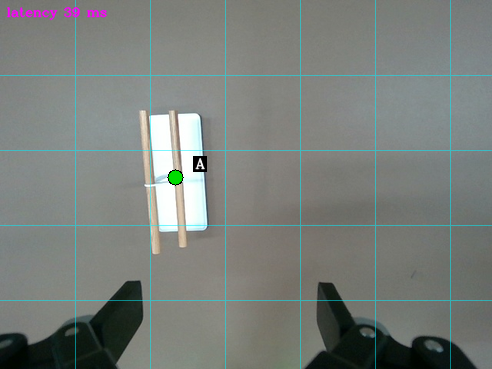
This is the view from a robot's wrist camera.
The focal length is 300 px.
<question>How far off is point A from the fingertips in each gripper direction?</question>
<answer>Left: 11.8 cm; up: 4.9 cm; forward: 36.3 cm.</answer>
